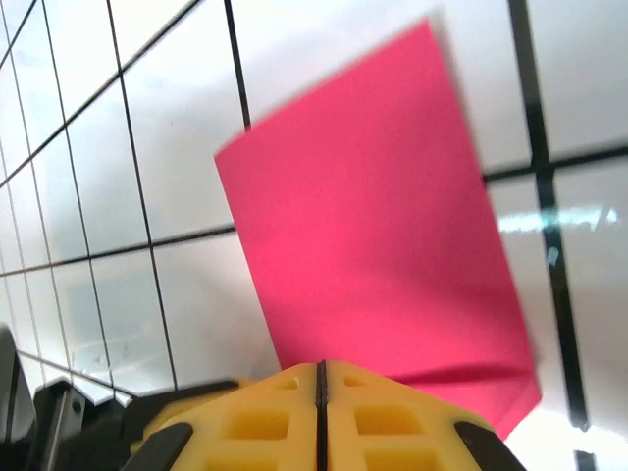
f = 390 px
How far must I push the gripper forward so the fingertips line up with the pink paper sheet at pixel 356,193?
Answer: 2.0 inches
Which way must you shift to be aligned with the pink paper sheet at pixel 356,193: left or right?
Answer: right
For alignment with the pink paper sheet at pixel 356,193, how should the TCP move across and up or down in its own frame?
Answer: right by 0.5 inches, up by 1.2 inches
